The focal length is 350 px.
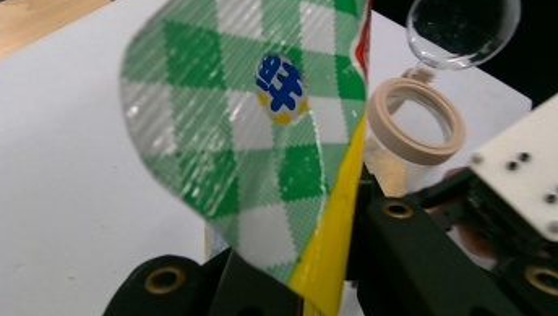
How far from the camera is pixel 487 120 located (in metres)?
0.450

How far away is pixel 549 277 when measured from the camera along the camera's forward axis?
0.062 m

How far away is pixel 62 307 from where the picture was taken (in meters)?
0.230

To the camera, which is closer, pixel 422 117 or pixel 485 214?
pixel 485 214

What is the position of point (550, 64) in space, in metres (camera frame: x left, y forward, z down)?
(-0.829, 1.058, -0.287)

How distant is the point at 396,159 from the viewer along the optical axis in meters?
0.275

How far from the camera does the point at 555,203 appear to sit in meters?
0.160

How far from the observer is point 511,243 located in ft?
0.662

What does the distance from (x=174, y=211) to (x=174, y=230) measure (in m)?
0.016

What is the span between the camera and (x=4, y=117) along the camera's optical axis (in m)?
0.288

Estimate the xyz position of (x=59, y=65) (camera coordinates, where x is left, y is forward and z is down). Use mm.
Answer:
(208, 329, -88)

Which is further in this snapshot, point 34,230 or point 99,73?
point 99,73

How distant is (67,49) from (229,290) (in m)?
0.370

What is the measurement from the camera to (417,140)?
26.0cm

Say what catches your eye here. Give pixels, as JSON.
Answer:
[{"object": "checked foil", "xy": [260, 107]}]

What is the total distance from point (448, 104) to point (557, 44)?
3.266 ft

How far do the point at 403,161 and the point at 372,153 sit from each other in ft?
0.083

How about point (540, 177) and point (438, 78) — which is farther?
point (438, 78)
